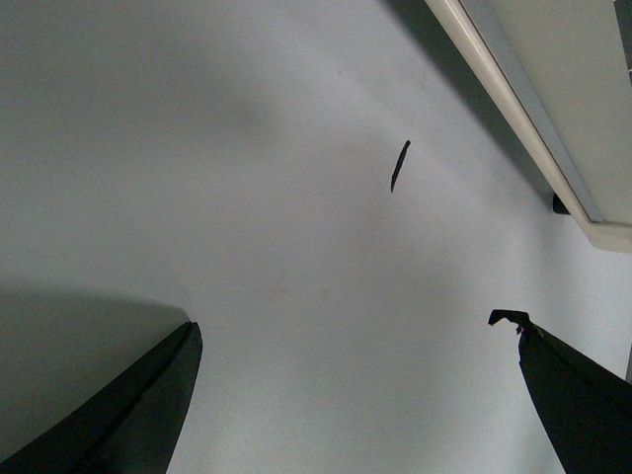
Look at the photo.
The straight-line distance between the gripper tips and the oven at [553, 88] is 11.9 cm.
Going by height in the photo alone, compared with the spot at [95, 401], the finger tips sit higher.
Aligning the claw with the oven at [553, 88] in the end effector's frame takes 7.9 cm to the right and 4.7 cm up.
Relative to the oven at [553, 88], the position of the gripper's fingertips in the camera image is lower.
